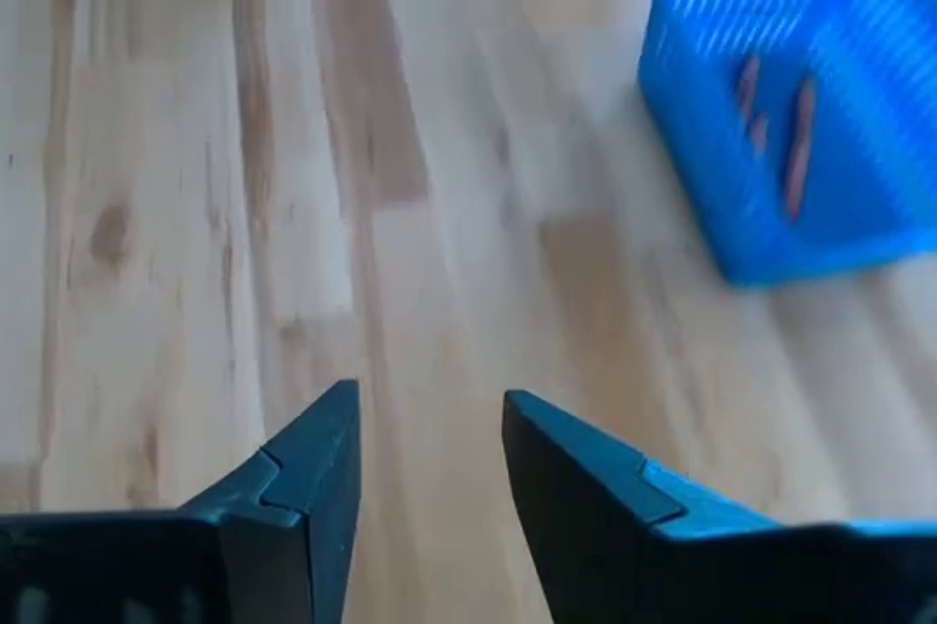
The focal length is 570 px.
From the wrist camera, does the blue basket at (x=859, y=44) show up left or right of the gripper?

Right.

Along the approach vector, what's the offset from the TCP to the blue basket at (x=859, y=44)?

19.6 cm.

